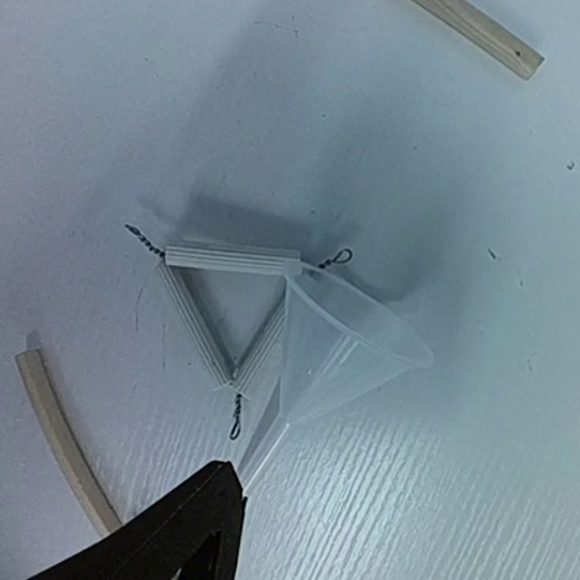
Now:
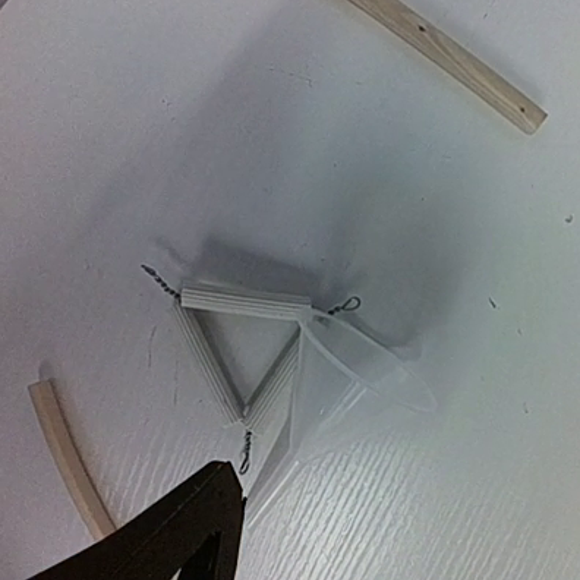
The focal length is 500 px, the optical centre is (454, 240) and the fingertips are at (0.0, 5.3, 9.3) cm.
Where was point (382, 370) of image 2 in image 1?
[376, 324]
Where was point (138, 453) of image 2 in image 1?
[128, 420]
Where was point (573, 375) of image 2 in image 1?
[579, 330]
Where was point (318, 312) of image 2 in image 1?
[308, 266]
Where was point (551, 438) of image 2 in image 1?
[557, 396]
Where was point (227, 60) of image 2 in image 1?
[212, 15]
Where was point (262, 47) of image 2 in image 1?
[247, 0]
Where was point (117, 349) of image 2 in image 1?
[104, 313]
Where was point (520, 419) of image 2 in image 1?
[524, 376]
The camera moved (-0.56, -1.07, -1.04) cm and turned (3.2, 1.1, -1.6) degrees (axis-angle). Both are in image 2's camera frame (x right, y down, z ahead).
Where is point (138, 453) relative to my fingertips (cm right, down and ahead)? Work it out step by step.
Match in image 1: (128, 420)
Lens distortion: significant, but it mostly cancels in the depth
Corrected for the turn = (128, 420) rotated by (-3.2, -1.1, 1.6) degrees = (101, 445)
Shift in x = 101 - 138 = -37 px
Pixels from centre = 101 - 454 = -353 px
Depth = (focal length * move right - pixels from centre * move ahead) / shift = (500 * (-0.56) - (-353) * (-1.04)) / (-37) = (-280 - 367.12) / (-37) = -647.12 / (-37) = 17.5 cm
Right of the camera ~ -13.9 cm
Down from the camera ~ 9.3 cm
From the fingertips = (right, down, depth) - fingertips = (-13.9, 9.3, 17.5) - (0.0, 5.3, 9.3) = (-13.9, 4.0, 8.2) cm
Between the fingers? no
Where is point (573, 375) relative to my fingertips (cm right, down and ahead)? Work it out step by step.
Match in image 1: (579, 330)
Lens distortion: too large to triangulate
Depth by eye ~ 24.2 cm
Right of the camera ~ 6.0 cm
Down from the camera ~ 6.9 cm
From the fingertips = (right, down, depth) - fingertips = (6.0, 6.9, 24.2) - (0.0, 5.3, 9.3) = (6.0, 1.6, 14.9) cm
Between the fingers? no
